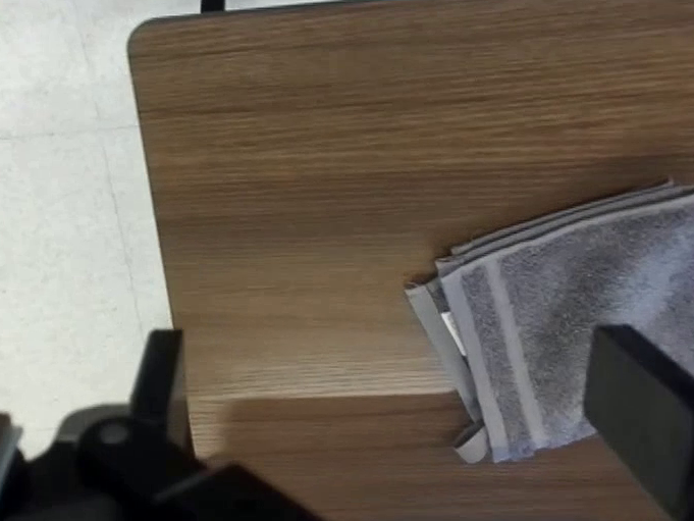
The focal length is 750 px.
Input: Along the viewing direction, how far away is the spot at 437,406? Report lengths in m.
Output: 0.585
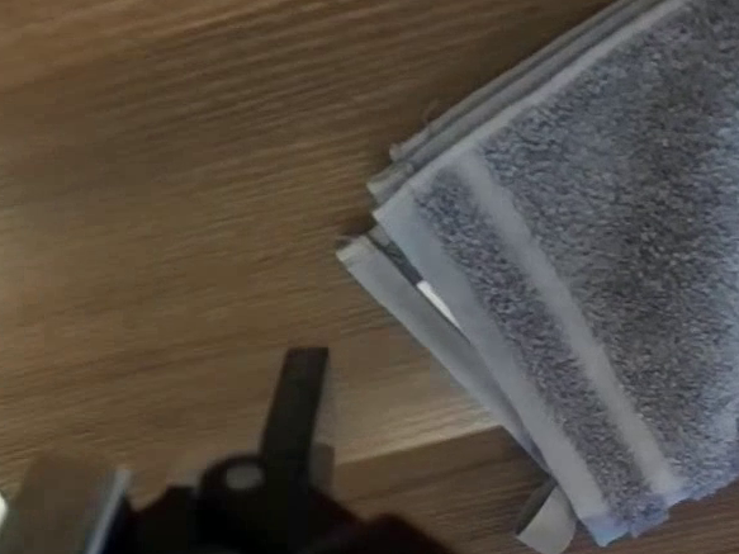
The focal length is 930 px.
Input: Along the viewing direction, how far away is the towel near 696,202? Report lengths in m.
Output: 0.312
